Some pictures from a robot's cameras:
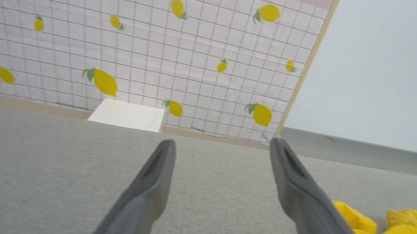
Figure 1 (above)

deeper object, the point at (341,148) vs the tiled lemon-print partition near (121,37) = point at (341,148)
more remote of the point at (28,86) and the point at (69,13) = point at (28,86)
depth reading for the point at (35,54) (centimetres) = 79.2
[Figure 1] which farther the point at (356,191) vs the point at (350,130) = point at (350,130)
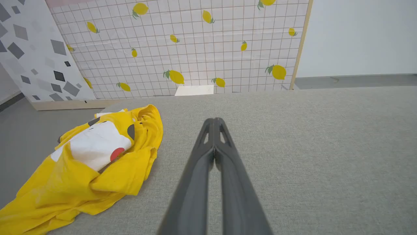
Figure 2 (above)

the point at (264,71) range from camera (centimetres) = 89.3
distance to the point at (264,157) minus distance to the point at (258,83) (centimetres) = -68.8
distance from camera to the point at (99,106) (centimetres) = 109.7
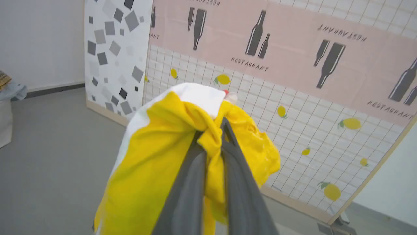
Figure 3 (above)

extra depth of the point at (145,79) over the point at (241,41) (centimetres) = 25.6
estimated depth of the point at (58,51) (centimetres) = 128.3
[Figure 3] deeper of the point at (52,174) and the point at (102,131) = point at (102,131)
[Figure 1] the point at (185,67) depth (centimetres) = 83.0
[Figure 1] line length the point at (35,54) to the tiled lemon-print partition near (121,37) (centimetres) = 29.9
